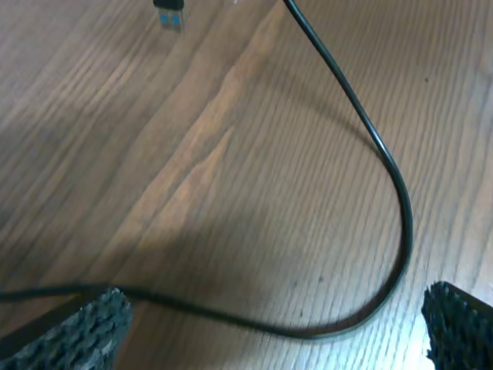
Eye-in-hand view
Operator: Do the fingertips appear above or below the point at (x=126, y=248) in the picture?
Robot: In the picture, the fingertips are below the point at (x=126, y=248).
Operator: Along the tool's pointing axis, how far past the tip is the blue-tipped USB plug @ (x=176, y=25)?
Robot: Looks like 7.7 inches.
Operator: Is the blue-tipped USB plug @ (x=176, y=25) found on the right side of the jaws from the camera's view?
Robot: Nope.
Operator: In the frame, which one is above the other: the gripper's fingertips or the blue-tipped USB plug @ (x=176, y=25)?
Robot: The blue-tipped USB plug @ (x=176, y=25) appears above the gripper's fingertips in the frame.
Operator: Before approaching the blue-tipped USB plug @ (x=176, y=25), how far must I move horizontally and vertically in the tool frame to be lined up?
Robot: Shift 2.8 inches left and 2.8 inches up.
